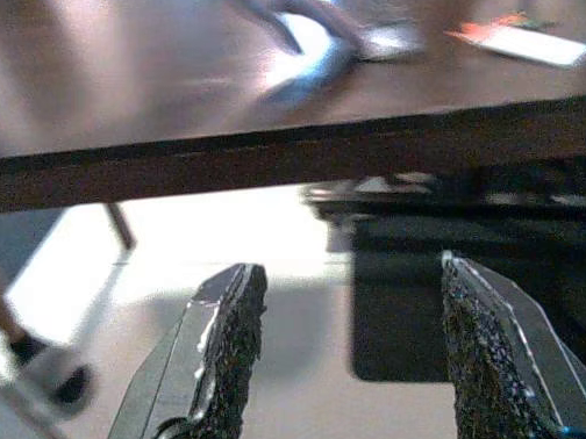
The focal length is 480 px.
- So how far away from us is pixel [469, 374] in this picture?
- ~8.8cm
- So how far away from us is pixel [9, 7] in this picture?
- ~87.6cm
- What's the 3D distance pixel [469, 374] to pixel [9, 7]?
- ~105.4cm
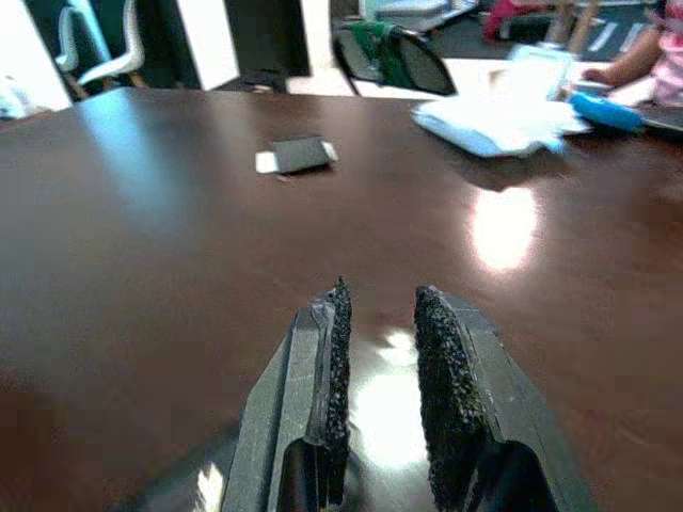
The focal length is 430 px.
- So how far away from us is pixel [581, 380] in this picture?
- ~20.6cm
- So how far away from us is pixel [510, 85] in this picture?
- ~49.9cm
- What's the 3D distance pixel [281, 180] to pixel [639, 422]?
- ~37.8cm
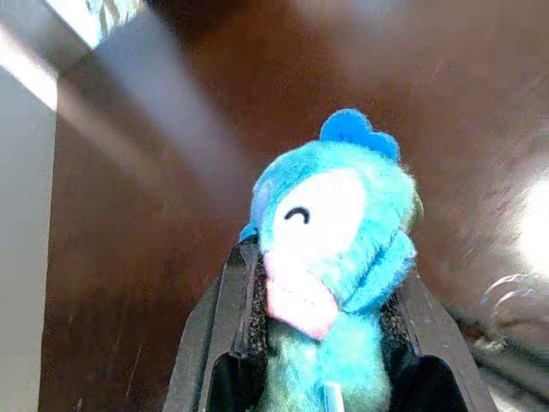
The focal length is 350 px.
- So how far away from us is pixel [343, 197] in this picture?
- ~8.1cm
- So how far away from us is pixel [303, 169] in this picture?
- ~9.1cm
- What's the 3D distance pixel [303, 169] to pixel [439, 387]?
- ~5.6cm
